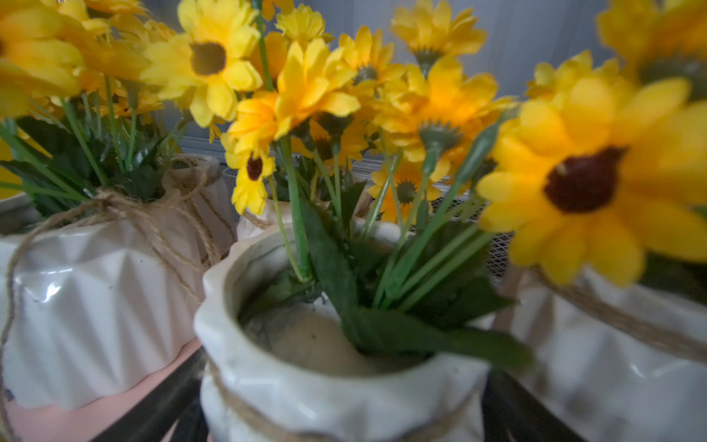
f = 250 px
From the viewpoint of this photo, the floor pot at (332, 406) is 2.0 in away.
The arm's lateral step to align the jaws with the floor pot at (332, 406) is 0.1 in left.
